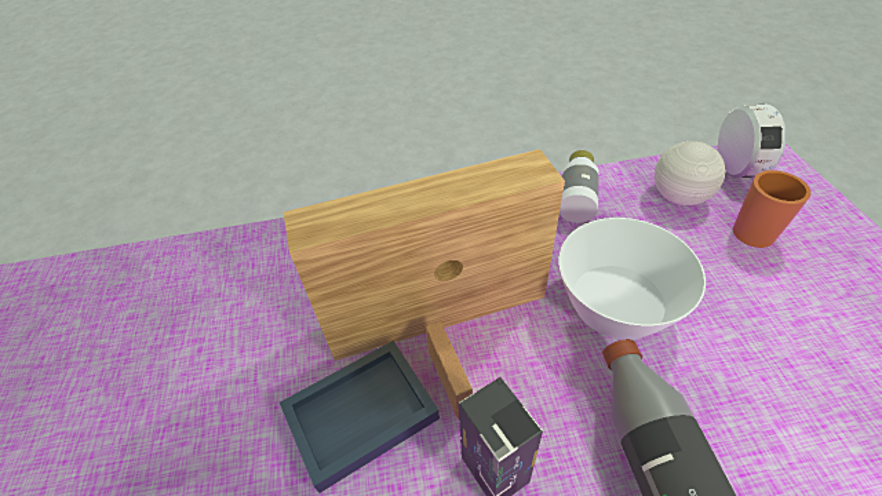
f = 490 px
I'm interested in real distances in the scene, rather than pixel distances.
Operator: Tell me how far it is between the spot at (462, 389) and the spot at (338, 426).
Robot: ~0.113 m
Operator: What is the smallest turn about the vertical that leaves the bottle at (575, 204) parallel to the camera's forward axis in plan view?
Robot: ~17°
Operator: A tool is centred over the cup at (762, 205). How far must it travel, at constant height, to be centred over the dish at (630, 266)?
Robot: ~0.191 m
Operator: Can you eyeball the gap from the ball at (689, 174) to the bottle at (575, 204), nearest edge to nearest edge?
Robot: ~0.061 m
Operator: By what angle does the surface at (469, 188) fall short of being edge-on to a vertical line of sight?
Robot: ~90°
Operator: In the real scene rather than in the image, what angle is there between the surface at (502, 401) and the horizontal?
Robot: ~0°
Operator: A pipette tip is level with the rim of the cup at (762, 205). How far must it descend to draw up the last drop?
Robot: ~0.065 m
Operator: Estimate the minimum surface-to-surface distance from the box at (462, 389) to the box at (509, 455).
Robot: ~0.026 m
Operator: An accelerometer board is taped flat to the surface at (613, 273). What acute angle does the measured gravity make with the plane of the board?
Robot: ~89°
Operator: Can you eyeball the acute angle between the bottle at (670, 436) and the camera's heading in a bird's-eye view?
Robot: ~6°
